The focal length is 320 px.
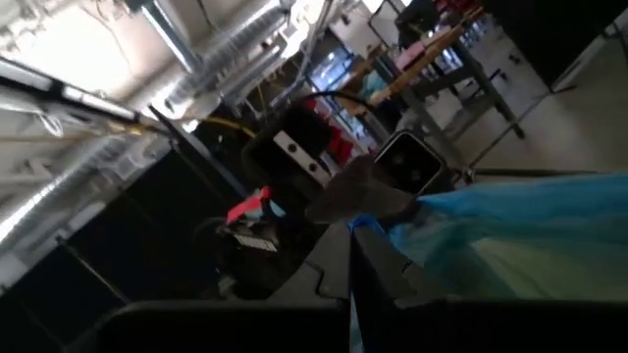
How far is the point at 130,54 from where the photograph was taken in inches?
133.95

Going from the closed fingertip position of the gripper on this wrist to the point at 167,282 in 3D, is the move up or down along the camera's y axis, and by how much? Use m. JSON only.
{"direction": "down", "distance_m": 0.723}

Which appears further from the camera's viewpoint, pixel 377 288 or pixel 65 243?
pixel 65 243

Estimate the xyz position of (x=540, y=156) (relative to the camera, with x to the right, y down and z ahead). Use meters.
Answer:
(1.506, -0.153, 2.108)

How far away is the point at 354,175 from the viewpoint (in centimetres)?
20.3

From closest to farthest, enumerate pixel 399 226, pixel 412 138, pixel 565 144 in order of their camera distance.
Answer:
pixel 399 226 < pixel 412 138 < pixel 565 144

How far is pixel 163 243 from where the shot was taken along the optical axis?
7.492 feet

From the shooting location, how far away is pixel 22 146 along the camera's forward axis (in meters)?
3.323

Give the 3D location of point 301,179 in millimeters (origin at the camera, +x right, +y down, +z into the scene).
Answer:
(-10, 1, 227)

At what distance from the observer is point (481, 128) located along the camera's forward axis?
3.113 m

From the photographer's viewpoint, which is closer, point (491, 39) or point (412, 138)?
point (412, 138)

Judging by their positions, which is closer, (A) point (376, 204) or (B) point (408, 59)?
(A) point (376, 204)

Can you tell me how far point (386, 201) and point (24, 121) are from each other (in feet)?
13.623

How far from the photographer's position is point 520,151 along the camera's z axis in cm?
232.4

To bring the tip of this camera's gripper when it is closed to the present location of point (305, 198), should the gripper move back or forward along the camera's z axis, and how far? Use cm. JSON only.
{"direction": "forward", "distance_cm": 11.7}

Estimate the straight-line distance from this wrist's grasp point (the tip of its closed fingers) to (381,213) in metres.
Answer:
0.056

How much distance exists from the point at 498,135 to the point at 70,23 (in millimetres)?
3687

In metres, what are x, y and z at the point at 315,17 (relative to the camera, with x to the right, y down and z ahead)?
(-0.011, -2.622, 5.099)

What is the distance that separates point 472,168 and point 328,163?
2696 mm

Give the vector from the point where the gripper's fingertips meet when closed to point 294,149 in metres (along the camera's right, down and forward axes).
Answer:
(-0.026, -0.040, 0.121)

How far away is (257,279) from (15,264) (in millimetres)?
5101

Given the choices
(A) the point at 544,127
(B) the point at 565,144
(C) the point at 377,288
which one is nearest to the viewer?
(C) the point at 377,288

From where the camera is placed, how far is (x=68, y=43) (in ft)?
8.745

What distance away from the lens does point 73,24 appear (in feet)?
8.352

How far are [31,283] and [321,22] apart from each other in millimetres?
4848

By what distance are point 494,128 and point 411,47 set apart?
43.66 inches

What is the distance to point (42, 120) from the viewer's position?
320.4 centimetres
